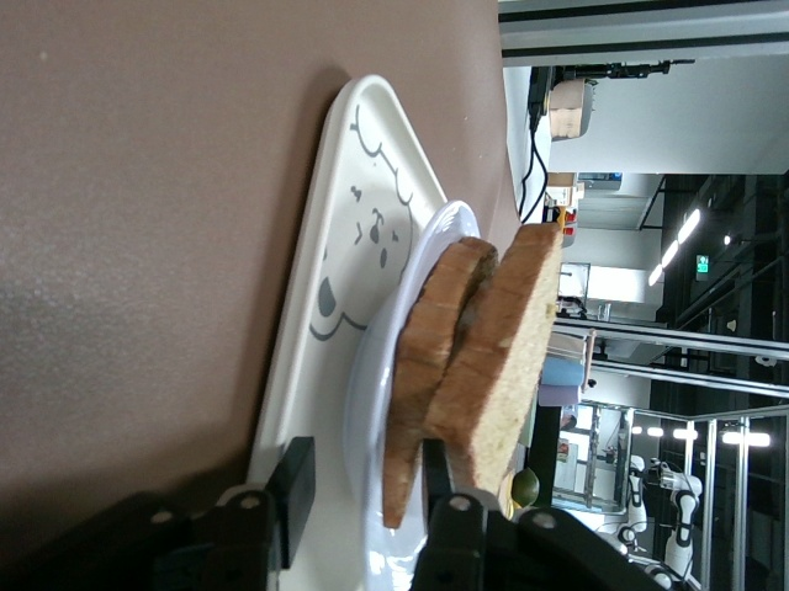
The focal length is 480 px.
(1) Depth reading at the plate at pixel [390, 550], in centimeters? Reply in plain English.
Solution: Seen from the camera, the plate at pixel [390, 550] lies at a depth of 21 centimeters.
(2) What would it take, sideways and vertically, for the arm to point at the slice at pixel [466, 264], in centimeters? Reply in plain English.
Solution: For a straight-on approach to the slice at pixel [466, 264], shift the end effector 4 centimeters right and 7 centimeters up.
(3) The slice at pixel [466, 264] is how far from the camera, in centimeters? Reply in plain English.
Solution: The slice at pixel [466, 264] lies at roughly 22 centimeters from the camera.
(4) For this frame, decide whether the end effector is aligned with the plate at pixel [390, 550] to within 4 centimeters. Reply YES or NO.
Solution: NO
